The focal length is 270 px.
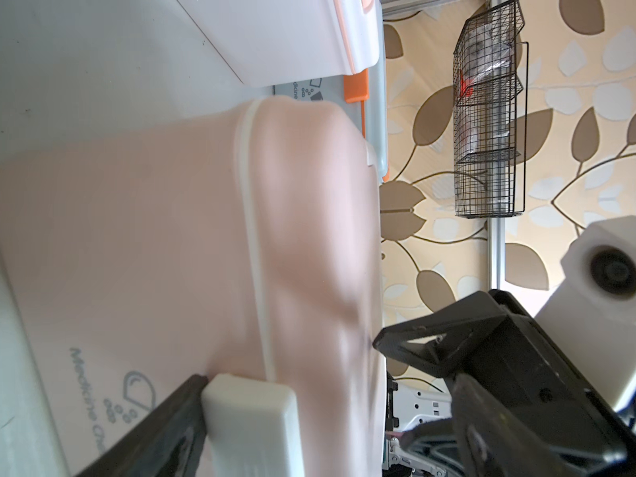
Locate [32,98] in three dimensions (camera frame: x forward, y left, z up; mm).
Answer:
(134, 136, 63)

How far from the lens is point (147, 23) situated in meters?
0.194

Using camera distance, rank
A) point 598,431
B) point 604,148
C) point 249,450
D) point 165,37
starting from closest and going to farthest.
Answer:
point 249,450 → point 598,431 → point 165,37 → point 604,148

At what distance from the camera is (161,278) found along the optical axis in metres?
0.094

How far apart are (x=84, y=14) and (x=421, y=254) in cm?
69.6

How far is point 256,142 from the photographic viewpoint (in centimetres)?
7.1

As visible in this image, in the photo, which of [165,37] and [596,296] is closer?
[596,296]

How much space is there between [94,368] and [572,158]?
84.5 centimetres

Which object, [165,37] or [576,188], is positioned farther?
[576,188]

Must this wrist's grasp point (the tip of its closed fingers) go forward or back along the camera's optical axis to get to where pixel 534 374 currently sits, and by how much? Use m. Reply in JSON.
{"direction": "forward", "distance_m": 0.045}

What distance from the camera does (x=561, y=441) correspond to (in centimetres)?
11.6

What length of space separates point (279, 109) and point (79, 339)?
11.9 centimetres

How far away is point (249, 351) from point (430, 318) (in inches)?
5.16

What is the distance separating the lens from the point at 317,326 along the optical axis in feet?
0.282

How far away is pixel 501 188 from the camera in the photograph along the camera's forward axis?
23.33 inches

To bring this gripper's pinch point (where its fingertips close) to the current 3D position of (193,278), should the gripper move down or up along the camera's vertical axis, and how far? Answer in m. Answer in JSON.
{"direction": "up", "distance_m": 0.038}

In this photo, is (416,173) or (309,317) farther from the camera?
(416,173)

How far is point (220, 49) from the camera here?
0.856 ft

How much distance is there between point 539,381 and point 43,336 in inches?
9.43

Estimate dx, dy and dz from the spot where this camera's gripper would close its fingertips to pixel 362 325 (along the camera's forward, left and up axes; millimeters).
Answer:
(24, -15, 13)

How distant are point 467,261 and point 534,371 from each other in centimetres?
58.7

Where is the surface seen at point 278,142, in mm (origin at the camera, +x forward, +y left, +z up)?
(73, 11, 24)

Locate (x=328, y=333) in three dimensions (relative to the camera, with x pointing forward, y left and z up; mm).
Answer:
(87, -4, -29)

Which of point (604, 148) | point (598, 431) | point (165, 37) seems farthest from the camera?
point (604, 148)

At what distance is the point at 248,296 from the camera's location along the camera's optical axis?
0.274ft

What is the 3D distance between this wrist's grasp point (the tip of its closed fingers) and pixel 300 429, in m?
0.016

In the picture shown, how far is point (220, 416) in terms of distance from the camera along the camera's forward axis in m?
0.084
